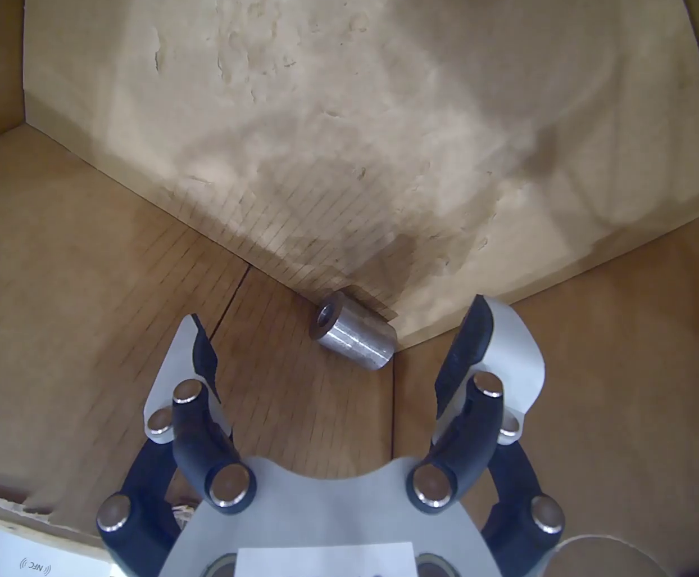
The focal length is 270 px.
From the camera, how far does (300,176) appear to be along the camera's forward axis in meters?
0.163

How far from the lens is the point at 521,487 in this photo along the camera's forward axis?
72 millimetres

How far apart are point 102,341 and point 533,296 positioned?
0.282 meters

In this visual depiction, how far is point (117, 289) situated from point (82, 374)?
50 mm

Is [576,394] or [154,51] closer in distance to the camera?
[154,51]

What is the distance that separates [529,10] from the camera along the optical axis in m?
0.098

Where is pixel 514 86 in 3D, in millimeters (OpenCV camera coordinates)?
(74, -90, 118)

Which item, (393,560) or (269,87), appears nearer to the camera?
(393,560)

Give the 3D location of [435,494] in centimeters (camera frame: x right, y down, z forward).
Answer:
(1.8, 4.5, 5.8)

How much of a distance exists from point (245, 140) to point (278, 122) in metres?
0.023

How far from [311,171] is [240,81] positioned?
55 millimetres

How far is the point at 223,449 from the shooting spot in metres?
0.066

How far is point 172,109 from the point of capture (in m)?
0.141

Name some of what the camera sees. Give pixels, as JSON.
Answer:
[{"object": "box", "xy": [105, 244]}]

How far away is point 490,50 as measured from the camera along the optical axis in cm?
11.0

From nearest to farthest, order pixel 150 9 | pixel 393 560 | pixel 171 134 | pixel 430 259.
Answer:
pixel 393 560 → pixel 150 9 → pixel 171 134 → pixel 430 259

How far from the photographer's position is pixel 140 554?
0.191ft

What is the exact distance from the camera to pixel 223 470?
6.0 cm
